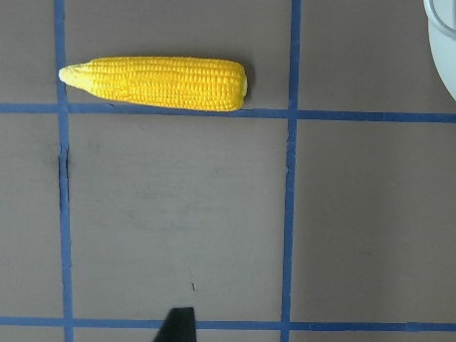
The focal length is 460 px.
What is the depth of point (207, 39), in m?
0.48
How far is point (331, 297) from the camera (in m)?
0.51
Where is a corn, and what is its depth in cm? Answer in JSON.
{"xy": [168, 82], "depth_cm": 43.7}
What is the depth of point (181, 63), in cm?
44.2
